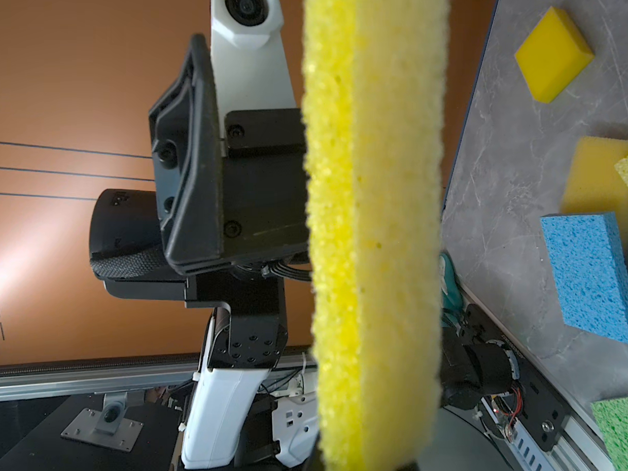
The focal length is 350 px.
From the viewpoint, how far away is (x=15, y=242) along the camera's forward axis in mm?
611

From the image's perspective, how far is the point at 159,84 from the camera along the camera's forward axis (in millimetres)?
543

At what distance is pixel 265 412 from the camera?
0.458 metres

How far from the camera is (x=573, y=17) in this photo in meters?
0.371

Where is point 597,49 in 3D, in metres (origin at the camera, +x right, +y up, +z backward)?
(0.325, 0.200, -0.341)

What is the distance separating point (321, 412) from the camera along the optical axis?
0.074 meters

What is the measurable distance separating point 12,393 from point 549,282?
870 mm

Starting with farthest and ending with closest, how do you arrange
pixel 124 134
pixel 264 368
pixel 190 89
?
pixel 124 134 > pixel 264 368 > pixel 190 89

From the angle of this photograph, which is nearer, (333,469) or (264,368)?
(333,469)

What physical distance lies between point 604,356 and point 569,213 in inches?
5.79

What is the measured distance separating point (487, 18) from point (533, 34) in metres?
0.172

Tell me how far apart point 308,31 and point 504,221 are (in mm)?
508

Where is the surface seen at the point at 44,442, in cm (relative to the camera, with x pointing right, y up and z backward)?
(-42.7, -31.0, -65.2)

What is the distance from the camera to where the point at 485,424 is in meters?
0.515

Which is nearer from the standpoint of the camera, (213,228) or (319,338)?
(319,338)

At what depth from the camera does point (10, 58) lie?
50.6 cm

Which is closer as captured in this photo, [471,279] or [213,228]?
[213,228]

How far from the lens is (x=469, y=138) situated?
1.874ft

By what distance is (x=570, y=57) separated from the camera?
35.0cm

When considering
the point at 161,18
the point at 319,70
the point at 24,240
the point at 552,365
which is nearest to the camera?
the point at 319,70

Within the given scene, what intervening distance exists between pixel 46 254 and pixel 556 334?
76.2 centimetres

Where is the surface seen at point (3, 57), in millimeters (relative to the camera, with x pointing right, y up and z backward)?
(-404, 223, -506)

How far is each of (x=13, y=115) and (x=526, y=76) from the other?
70.6 cm
